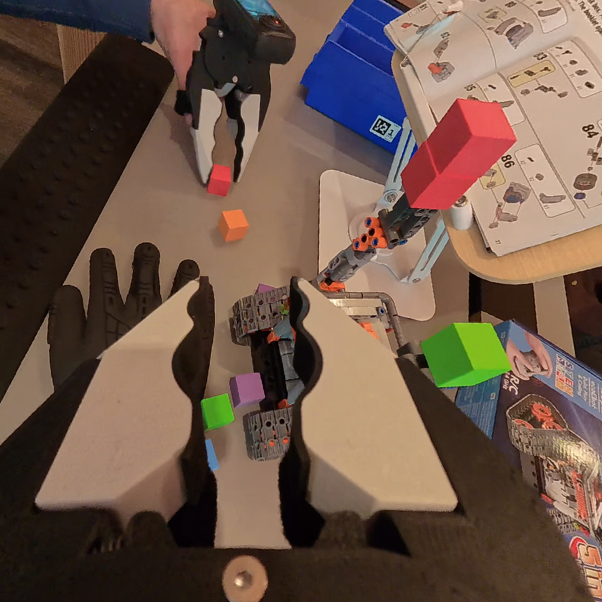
> please estimate depth for pixel x=104, y=434
6.8 cm.
> Please report the distance between the lens and pixel x=191, y=529.
29.1 cm.
> Ranking pixel x=266, y=392 and pixel x=188, y=355 by distance from the camera, which comes out farther?
Pixel x=266, y=392.
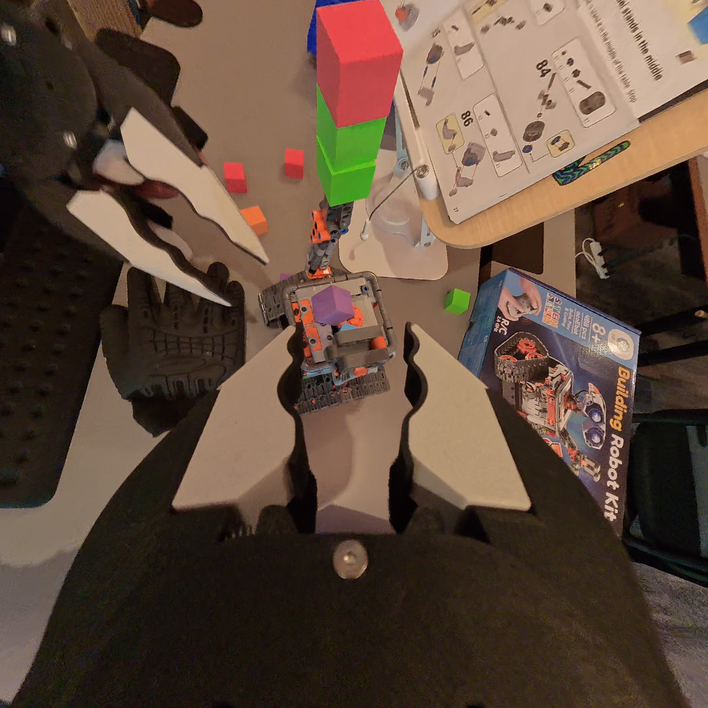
> please estimate depth for pixel x=424, y=543
5.2 cm.
> Please report the distance between the lens and pixel x=639, y=270.
205.2 cm.
> Ranking pixel x=463, y=614 and pixel x=476, y=397 by distance from the camera, which comes out farther?
Pixel x=476, y=397.
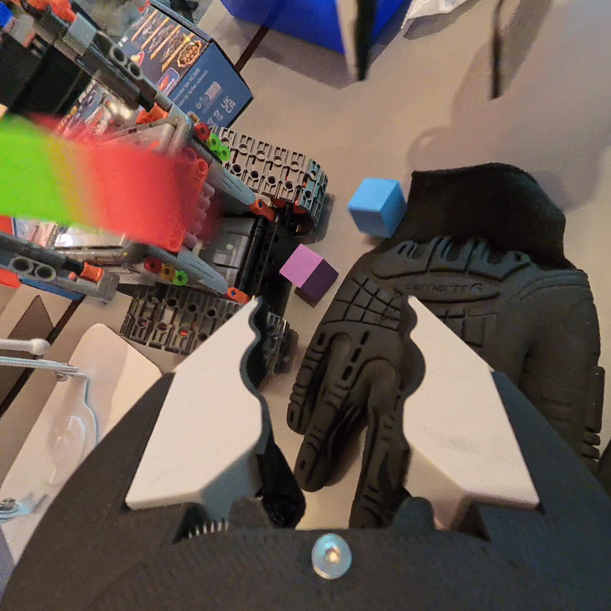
> please estimate depth for pixel x=452, y=491
5.7 cm.
> Please report the distance between the lens and pixel x=115, y=277.
18.2 cm.
> Ranking pixel x=117, y=309 and pixel x=354, y=374 by distance from the camera, which comes out farther?
Pixel x=117, y=309.
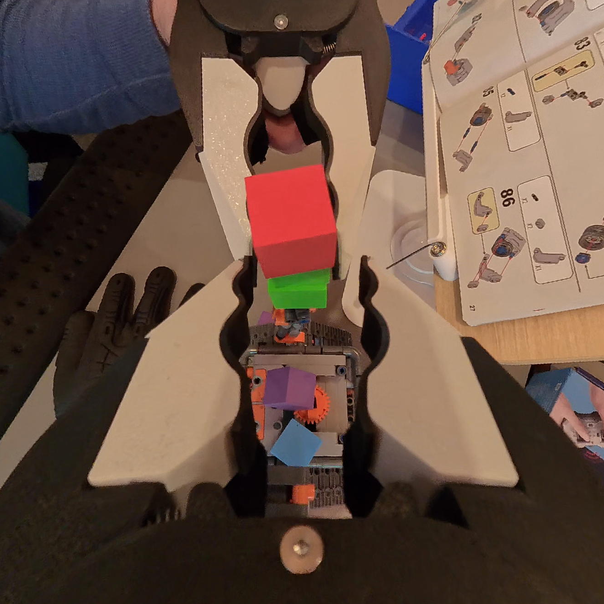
> please estimate depth for pixel x=460, y=186
26.2 cm.
> Please report the distance between the lens and pixel x=307, y=262.
12.7 cm.
> Ranking pixel x=537, y=355 and pixel x=339, y=371 by distance from the camera, which comes out farther?
Pixel x=339, y=371.
